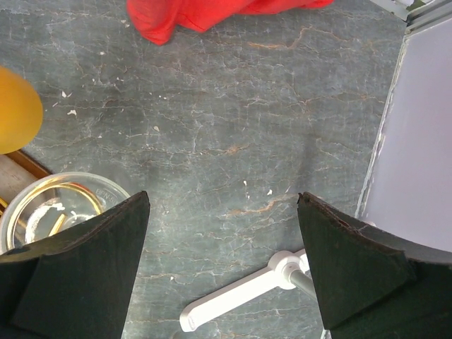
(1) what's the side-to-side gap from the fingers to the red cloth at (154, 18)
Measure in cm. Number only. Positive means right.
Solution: -8.0
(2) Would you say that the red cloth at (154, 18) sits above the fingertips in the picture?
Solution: yes
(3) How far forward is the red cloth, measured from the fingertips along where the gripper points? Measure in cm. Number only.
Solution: 25.8
